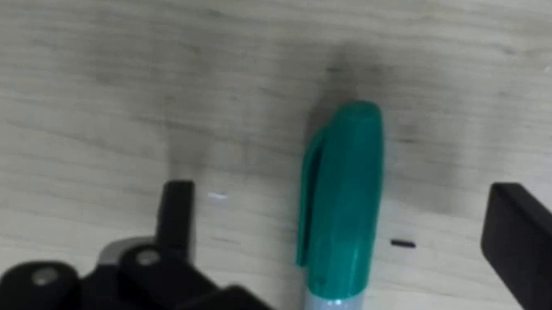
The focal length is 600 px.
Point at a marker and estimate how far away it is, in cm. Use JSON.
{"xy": [343, 154], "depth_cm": 15.2}
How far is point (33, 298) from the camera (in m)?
0.103
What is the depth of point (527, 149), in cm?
17.4
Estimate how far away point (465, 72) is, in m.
0.165
